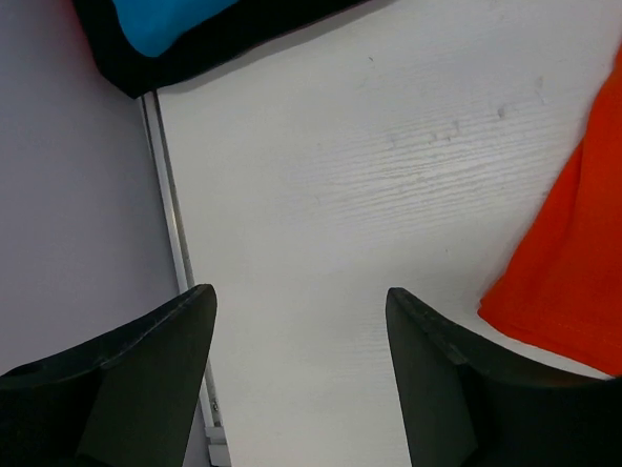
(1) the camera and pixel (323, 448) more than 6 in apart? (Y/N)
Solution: Y
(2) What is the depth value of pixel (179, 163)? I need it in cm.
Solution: Roughly 37.5 cm from the viewpoint.
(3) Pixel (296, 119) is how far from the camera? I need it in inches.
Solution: Around 13.1 in.
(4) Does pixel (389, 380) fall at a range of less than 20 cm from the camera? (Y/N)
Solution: N
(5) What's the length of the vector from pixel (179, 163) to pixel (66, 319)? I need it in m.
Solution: 0.159 m
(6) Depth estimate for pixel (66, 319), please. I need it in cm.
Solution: Pixel (66, 319) sits about 31.3 cm away.
